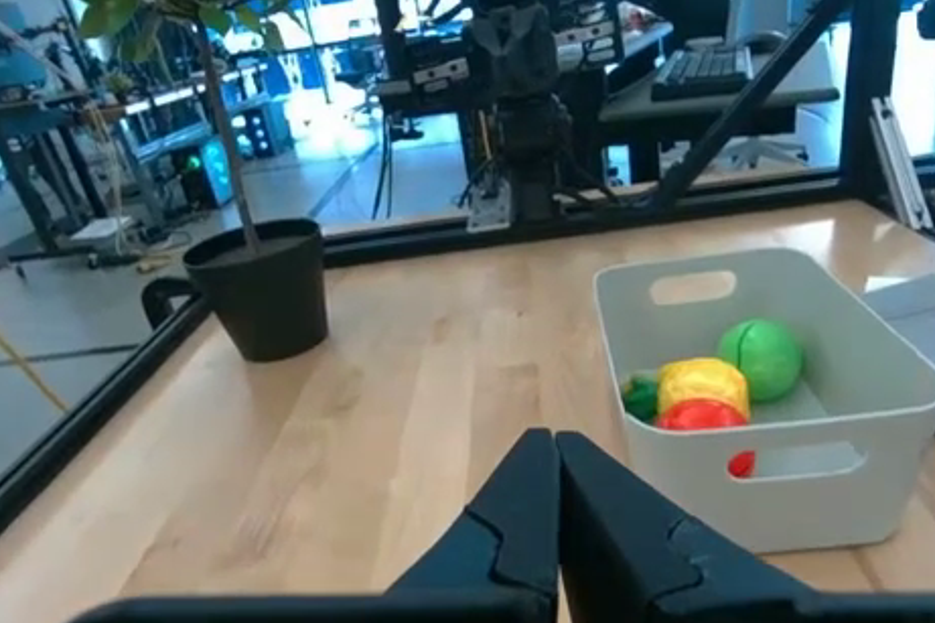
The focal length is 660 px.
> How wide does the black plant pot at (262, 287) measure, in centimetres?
9.6 centimetres
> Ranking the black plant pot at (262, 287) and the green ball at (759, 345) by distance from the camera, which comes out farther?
the black plant pot
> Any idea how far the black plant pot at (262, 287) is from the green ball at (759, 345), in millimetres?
379 millimetres
